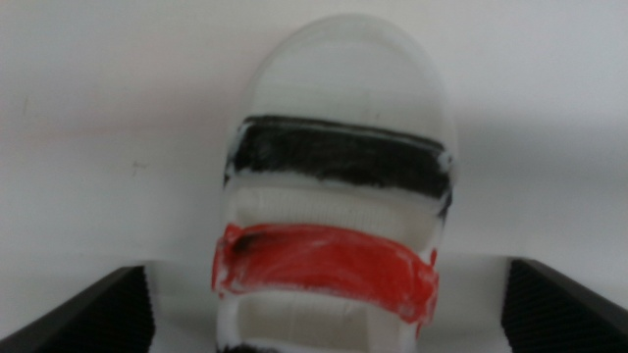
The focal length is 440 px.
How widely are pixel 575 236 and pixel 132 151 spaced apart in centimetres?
12.3

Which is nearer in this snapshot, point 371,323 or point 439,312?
point 371,323

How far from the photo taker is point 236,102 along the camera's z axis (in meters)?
0.120

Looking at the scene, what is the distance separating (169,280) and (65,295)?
0.032 meters

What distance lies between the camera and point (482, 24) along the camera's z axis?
11.1cm

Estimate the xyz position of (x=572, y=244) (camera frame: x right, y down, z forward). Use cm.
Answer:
(7.1, 1.8, 11.9)

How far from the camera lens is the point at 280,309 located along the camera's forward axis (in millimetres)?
87

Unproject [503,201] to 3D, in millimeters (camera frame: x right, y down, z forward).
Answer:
(52, 6, 118)

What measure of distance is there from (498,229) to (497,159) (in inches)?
0.75

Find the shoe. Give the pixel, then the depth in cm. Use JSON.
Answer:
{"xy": [339, 186], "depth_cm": 8.7}

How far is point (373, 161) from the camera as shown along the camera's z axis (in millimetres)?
87

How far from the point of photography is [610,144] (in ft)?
0.376

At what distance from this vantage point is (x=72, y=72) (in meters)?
0.123

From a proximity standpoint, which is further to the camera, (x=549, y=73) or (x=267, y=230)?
(x=549, y=73)

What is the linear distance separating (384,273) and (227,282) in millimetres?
31

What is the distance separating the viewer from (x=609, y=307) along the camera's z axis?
0.089m

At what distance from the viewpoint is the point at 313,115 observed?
3.73 inches

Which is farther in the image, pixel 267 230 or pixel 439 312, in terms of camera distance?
pixel 439 312
